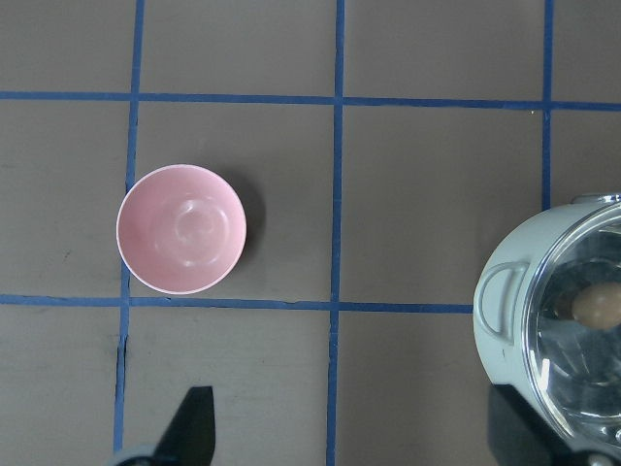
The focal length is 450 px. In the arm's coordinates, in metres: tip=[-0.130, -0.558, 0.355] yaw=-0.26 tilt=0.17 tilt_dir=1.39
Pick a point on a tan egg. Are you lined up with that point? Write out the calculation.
Tan egg: pixel (596, 306)
Going straight down, the gripper lands at: (328, 305)
Gap right in the picture ≈ 0.263 m
Gap up in the picture ≈ 0.005 m
Picture right, in the arm's axes = (cos(yaw), sin(yaw)) = (cos(-0.26), sin(-0.26)) = (0.966, -0.257)
Picture up, in the arm's axes = (-sin(yaw), cos(yaw)) = (0.257, 0.966)
Move = gap right × picture right + gap up × picture up = 0.263 × (0.966, -0.257) + 0.005 × (0.257, 0.966) = (0.255, -0.063) m
New position = tip + move = (-0.130, -0.558) + (0.255, -0.063) = (0.125, -0.621) m
Distance to move = √(0.255² + (-0.063)²) = 0.263 m
Lined up (within 0.02 m)? 0.263 ≥ 0.02, so no
